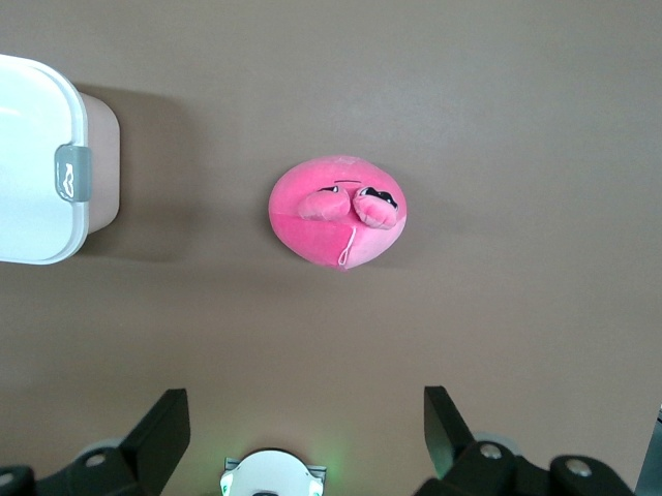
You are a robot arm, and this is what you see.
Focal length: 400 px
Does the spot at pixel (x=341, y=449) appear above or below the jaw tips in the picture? Below.
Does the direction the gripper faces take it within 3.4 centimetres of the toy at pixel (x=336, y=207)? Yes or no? No.
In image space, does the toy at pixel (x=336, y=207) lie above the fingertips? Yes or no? Yes.
